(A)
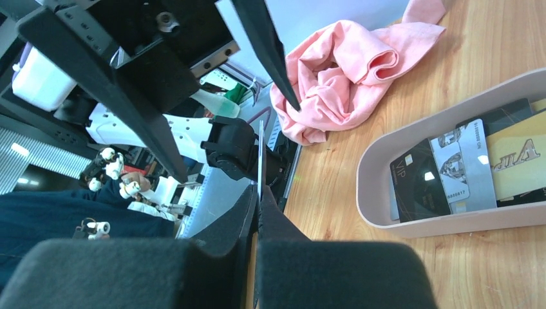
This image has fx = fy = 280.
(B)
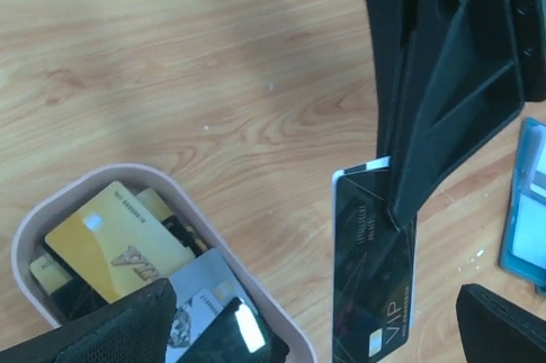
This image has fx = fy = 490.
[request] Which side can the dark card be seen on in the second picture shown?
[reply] right
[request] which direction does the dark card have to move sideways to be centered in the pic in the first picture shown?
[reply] left
